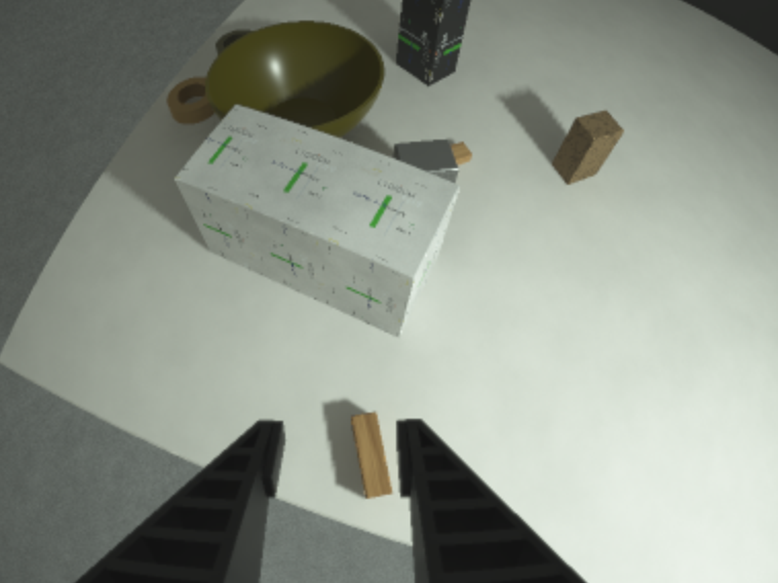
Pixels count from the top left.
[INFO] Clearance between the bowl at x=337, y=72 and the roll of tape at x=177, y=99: 30 millimeters
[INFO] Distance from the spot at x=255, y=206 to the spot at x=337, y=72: 237 millimeters
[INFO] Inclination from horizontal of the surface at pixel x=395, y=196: 0 degrees
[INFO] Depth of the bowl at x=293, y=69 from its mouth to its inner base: 69 millimeters
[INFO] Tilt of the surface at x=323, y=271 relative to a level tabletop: 90 degrees
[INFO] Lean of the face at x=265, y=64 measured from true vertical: 31 degrees
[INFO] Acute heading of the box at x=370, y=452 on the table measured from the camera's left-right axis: 78 degrees
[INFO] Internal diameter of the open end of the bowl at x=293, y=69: 152 millimeters
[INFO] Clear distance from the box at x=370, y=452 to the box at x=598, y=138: 290 millimeters
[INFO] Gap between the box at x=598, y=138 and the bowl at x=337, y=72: 172 millimeters
